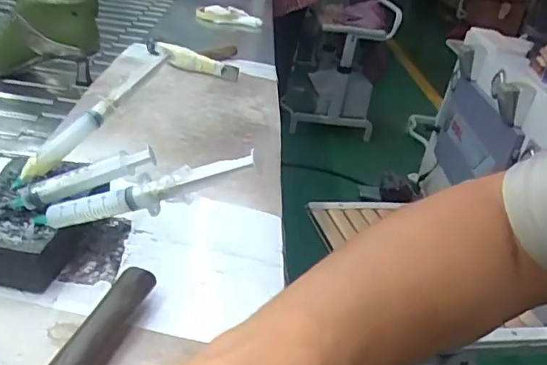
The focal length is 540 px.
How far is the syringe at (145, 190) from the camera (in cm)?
34.7
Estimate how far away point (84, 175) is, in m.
0.37
